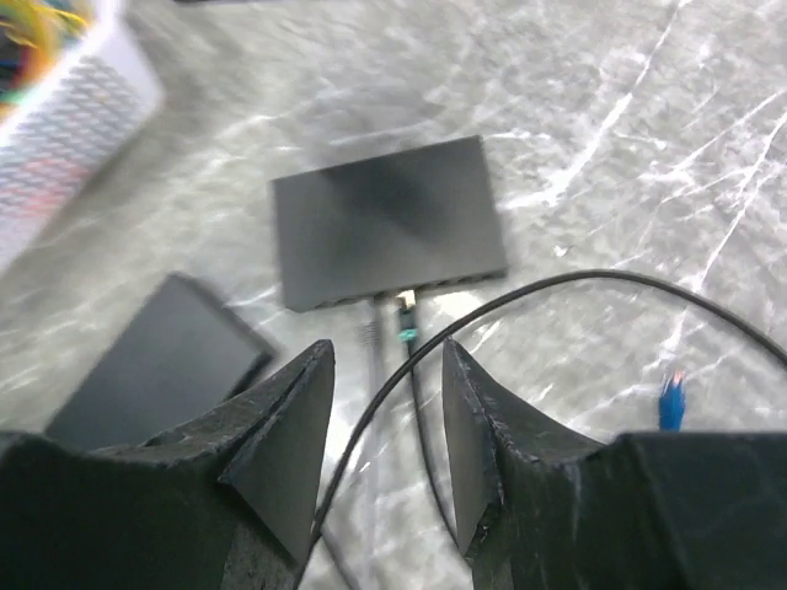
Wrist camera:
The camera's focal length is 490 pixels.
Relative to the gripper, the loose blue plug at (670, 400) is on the right.
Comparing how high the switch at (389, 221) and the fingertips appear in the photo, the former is higher.
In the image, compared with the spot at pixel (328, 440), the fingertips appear higher.
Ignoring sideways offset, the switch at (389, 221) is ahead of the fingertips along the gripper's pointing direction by 174mm.
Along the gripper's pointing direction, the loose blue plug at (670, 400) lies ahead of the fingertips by 58mm.
